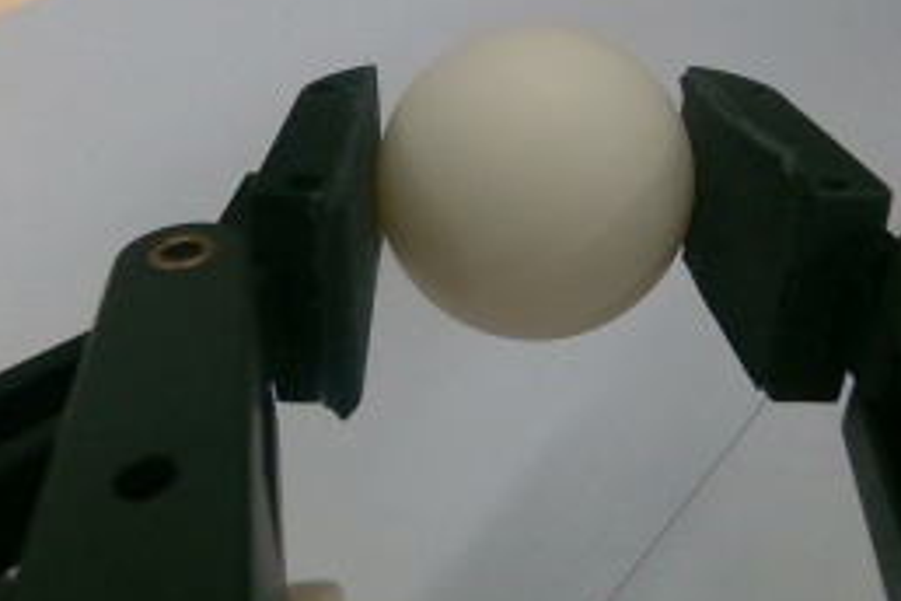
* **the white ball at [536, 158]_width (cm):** 4.3
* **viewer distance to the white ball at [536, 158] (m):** 0.096
